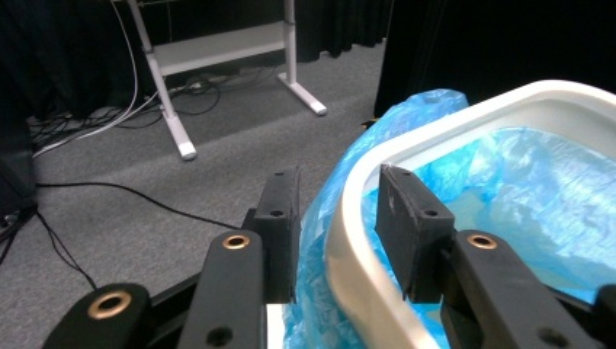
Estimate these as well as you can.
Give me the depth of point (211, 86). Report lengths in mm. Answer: Maybe 1957mm.
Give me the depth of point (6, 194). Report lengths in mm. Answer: Maybe 1129mm.
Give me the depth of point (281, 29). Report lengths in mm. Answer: Maybe 1764mm.
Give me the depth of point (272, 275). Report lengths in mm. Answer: Maybe 81mm.
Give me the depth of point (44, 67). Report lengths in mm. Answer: Maybe 1486mm.
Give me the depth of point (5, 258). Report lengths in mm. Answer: Maybe 1113mm.
